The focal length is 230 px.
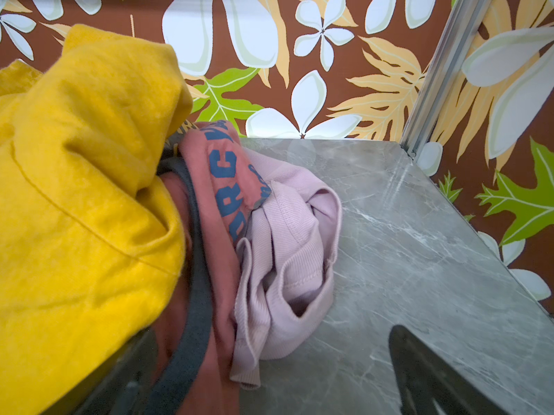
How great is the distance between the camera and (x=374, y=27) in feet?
1.24

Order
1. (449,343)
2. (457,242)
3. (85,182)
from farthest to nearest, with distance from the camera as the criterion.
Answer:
(457,242)
(449,343)
(85,182)

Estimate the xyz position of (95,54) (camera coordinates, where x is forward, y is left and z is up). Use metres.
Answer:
(0.106, 0.085, 0.067)

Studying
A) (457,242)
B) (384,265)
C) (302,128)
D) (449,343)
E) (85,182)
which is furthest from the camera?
(302,128)

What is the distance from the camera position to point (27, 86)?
0.17m

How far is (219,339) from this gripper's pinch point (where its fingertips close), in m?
0.05

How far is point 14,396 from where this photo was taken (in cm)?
7.1

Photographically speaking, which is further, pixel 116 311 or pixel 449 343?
pixel 449 343

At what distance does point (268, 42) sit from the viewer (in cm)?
38.3

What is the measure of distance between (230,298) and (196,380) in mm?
41

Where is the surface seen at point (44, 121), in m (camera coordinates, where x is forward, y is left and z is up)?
(0.078, 0.080, 0.028)

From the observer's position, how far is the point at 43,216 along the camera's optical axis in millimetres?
75

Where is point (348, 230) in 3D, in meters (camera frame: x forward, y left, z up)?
(0.280, -0.085, -0.026)

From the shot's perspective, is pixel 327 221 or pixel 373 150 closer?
pixel 327 221

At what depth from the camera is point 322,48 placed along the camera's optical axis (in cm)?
39.1

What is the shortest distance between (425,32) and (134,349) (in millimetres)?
528

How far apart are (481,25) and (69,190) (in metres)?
0.53

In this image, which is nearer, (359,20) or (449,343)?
(449,343)

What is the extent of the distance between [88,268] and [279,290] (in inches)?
3.55

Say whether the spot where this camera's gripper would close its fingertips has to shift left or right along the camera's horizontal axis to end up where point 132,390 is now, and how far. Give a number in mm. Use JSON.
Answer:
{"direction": "left", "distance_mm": 49}

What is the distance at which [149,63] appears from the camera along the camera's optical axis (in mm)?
127

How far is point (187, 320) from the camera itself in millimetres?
113

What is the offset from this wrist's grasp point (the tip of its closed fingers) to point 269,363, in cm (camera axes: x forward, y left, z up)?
(8.1, 0.3, -6.0)

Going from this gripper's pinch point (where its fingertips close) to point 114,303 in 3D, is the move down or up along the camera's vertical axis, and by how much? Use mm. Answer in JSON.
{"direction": "up", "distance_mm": 18}

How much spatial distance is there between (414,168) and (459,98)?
5.40 inches

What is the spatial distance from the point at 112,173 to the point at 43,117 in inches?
1.04

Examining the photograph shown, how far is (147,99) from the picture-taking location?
0.12 metres
